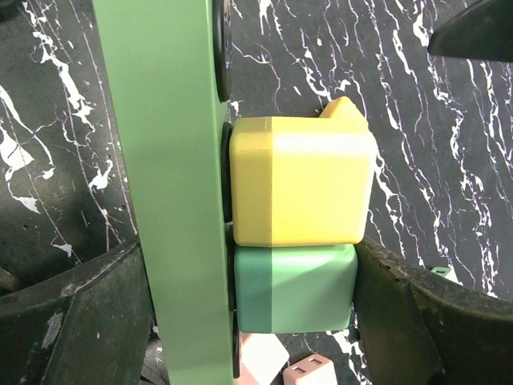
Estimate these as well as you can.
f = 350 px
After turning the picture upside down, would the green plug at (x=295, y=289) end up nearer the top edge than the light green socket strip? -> Yes.
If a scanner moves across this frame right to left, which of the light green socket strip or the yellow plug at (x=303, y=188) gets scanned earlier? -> The yellow plug.
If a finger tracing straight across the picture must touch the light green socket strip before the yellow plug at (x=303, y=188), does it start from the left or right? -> Left.
